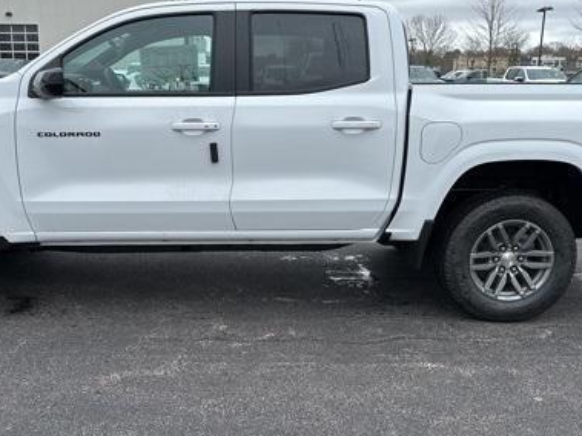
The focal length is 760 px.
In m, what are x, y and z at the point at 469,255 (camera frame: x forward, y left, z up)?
(4.94, -1.13, -0.24)

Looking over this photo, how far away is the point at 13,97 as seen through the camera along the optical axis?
4.48 m

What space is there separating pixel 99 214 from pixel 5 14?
4778 centimetres

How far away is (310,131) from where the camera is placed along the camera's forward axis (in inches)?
182

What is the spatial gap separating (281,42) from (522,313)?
7.62ft

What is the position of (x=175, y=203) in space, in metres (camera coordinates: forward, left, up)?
(4.64, 0.71, 0.09)

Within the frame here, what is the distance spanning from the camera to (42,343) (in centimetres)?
443

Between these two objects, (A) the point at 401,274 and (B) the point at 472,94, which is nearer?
(B) the point at 472,94

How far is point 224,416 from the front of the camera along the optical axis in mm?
3588

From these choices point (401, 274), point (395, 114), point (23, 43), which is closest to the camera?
point (395, 114)

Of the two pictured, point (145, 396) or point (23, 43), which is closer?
point (145, 396)

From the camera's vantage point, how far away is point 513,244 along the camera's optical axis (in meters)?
5.00

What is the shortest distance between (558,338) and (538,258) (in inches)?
20.8

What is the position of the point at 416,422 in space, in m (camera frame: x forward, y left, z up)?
(3.60, -0.59, -0.97)

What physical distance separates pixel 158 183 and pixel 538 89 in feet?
7.93

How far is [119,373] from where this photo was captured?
404cm

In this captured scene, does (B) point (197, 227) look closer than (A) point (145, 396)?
No

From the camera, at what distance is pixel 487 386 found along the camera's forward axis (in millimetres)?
4041

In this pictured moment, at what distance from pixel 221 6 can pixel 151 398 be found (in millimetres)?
2422

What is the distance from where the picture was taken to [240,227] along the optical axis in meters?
4.77

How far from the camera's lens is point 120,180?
4.59 m

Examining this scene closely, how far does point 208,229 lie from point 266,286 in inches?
44.0

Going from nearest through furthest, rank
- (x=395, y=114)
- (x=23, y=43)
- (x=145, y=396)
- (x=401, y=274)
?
(x=145, y=396)
(x=395, y=114)
(x=401, y=274)
(x=23, y=43)
